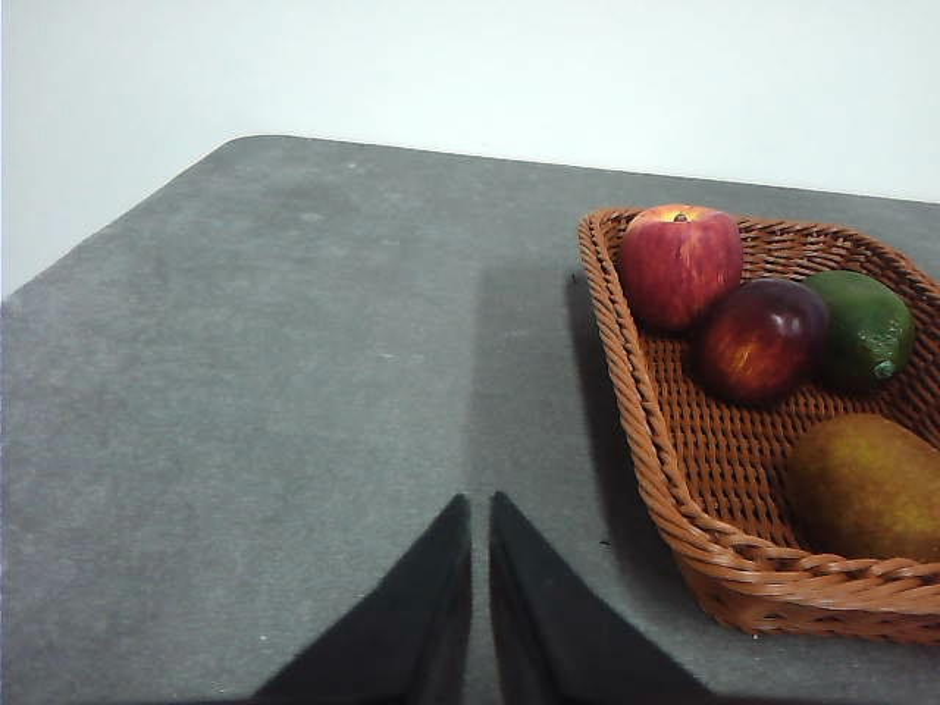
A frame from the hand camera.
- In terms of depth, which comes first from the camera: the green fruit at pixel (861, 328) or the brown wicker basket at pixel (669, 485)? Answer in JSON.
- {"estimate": "brown wicker basket"}
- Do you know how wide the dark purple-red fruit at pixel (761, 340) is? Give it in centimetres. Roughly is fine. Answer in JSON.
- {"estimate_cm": 7}
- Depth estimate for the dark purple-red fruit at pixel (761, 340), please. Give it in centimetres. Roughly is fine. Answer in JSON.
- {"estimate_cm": 32}
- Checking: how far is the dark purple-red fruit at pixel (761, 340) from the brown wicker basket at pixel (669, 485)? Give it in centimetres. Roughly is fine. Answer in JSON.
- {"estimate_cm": 13}
